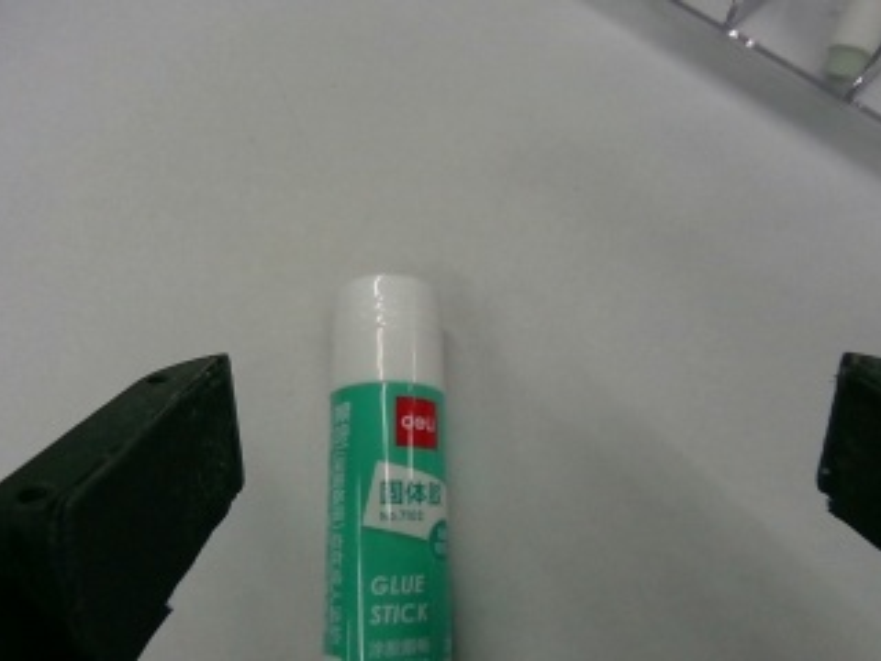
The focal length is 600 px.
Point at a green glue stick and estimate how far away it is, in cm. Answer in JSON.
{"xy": [386, 612], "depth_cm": 10.7}
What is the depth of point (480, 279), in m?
0.16
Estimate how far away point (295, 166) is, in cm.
17.7
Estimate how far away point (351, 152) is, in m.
0.18
